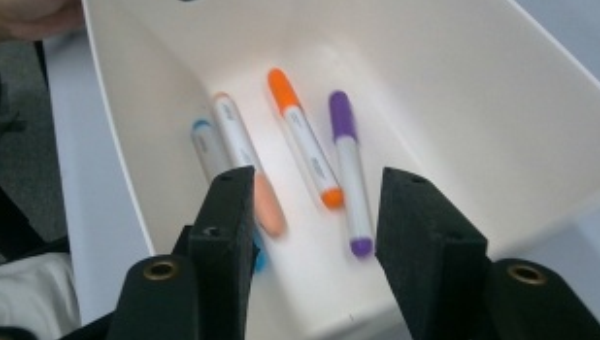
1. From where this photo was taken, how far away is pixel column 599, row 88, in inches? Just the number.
6.4
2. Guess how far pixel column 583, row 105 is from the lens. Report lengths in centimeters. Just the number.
17.2
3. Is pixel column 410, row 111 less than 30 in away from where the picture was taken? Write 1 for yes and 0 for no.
1
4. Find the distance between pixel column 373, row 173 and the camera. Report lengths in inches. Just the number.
12.1
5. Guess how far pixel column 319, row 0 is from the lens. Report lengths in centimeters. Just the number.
33.3
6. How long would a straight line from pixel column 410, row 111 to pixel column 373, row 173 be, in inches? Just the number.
2.2
